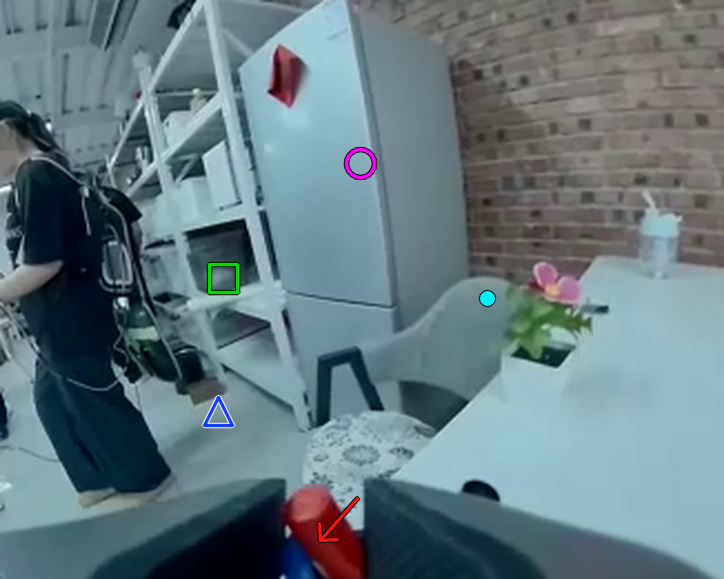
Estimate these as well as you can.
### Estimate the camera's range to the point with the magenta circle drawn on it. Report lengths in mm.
852 mm.

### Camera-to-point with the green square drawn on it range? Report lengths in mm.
1795 mm.

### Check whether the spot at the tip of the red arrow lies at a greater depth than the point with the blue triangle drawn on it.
No.

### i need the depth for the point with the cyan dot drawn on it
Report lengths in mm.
677 mm.

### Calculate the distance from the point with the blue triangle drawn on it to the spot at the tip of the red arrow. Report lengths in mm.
1907 mm.

